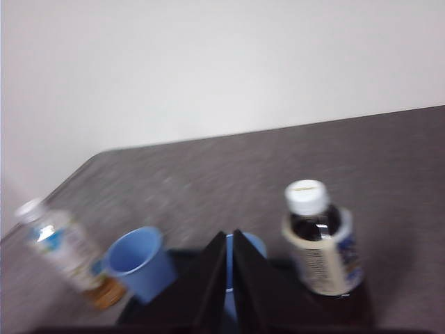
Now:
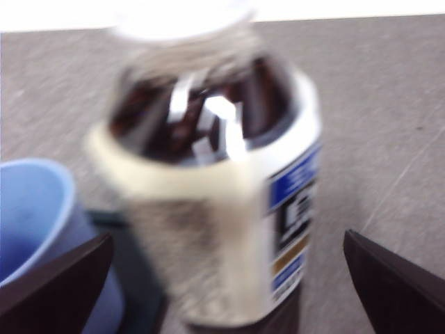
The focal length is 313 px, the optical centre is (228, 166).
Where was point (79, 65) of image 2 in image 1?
[218, 164]
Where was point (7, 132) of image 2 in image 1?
[188, 213]
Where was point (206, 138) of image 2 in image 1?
[320, 235]
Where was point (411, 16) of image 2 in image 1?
out of view
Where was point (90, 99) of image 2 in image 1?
[231, 188]
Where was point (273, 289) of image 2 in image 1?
[346, 281]
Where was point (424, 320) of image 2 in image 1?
on the gripper
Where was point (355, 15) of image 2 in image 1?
[414, 106]
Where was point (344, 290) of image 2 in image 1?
[401, 302]
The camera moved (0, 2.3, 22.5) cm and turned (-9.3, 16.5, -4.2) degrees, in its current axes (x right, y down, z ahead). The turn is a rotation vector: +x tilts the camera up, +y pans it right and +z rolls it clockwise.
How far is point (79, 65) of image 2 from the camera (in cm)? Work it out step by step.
In image 1: (218, 164)
Lens distortion: small
Without the rotation = (218, 164) rotated by (9.3, -16.5, 4.2) degrees = (125, 107)
Parallax in x = 125 - 79 = 46 px
Pixels from centre = 125 - 228 = -103 px
Depth = (focal length · move right - pixels from centre · move ahead) / parallax = (313 · 0 - (-103) · 22.5) / 46 = (0 - (-2317.5)) / 46 = 2317.5 / 46 = 50.4 cm
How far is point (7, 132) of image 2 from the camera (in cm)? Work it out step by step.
In image 1: (188, 213)
Lens distortion: small
Without the rotation = (188, 213) rotated by (9.3, -16.5, 4.2) degrees = (89, 157)
Parallax in x = 89 - 7 = 82 px
Pixels from centre = 89 - 228 = -139 px
Depth = (focal length · move right - pixels from centre · move ahead) / parallax = (313 · 0 - (-139) · 22.5) / 82 = (0 - (-3127.5)) / 82 = 3127.5 / 82 = 38.1 cm
